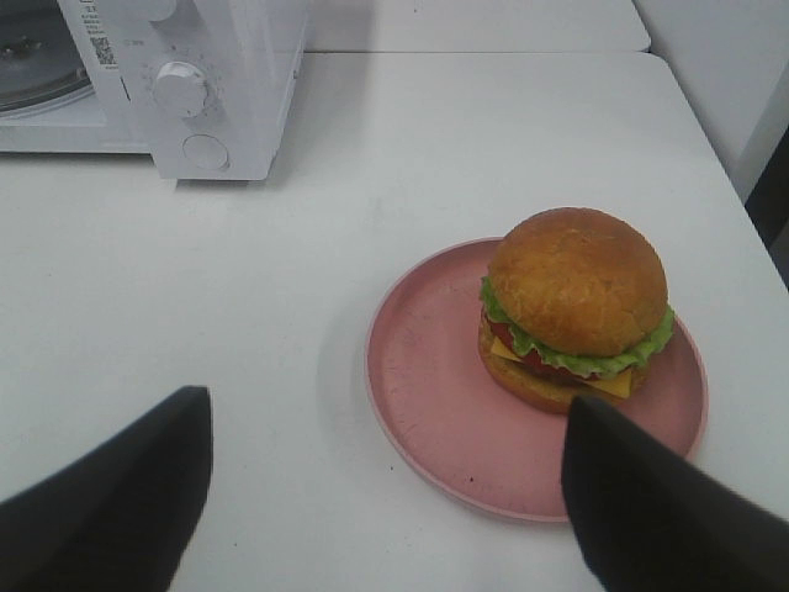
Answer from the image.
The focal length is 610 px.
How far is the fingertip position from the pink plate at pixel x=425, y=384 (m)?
Something like 0.274 m.
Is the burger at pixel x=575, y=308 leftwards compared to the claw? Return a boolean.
False
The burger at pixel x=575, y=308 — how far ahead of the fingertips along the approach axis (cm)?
Around 19.5 cm to go.
